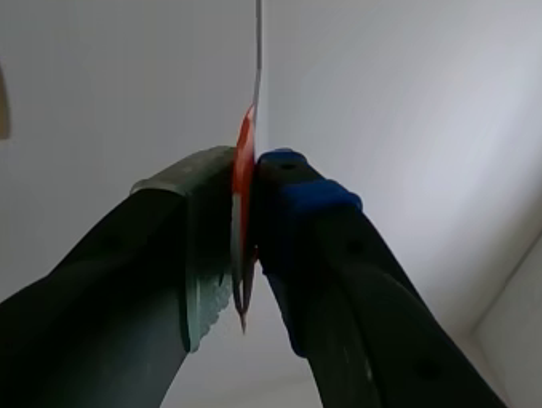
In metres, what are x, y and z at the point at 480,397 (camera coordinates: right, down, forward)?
(0.021, 0.019, 0.063)

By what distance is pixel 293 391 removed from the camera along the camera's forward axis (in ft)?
8.250

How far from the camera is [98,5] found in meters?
0.987

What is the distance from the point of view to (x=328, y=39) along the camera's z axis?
3.869 feet

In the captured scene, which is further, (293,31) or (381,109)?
(381,109)

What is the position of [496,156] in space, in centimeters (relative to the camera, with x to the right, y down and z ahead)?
(60.9, -13.0, 165.3)

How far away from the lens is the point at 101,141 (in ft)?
4.019

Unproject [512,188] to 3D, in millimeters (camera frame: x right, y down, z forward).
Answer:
(713, -47, 1810)

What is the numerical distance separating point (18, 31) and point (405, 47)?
72.2 cm

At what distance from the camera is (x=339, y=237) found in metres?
0.092

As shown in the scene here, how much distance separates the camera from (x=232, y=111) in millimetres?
1260

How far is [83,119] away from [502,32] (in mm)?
873

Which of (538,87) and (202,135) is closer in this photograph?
(202,135)

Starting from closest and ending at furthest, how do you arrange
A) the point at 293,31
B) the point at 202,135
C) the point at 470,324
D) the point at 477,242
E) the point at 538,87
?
1. the point at 293,31
2. the point at 202,135
3. the point at 538,87
4. the point at 477,242
5. the point at 470,324

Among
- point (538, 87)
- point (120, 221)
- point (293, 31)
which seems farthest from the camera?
point (538, 87)

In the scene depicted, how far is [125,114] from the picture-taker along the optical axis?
1185 millimetres

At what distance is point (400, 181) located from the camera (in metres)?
1.628

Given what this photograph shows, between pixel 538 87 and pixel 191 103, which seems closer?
pixel 191 103

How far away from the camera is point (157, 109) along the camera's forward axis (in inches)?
47.27

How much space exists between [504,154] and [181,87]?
938 millimetres

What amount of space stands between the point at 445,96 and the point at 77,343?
55.96 inches

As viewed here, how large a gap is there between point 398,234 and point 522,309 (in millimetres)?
785

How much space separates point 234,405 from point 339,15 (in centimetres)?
176.2
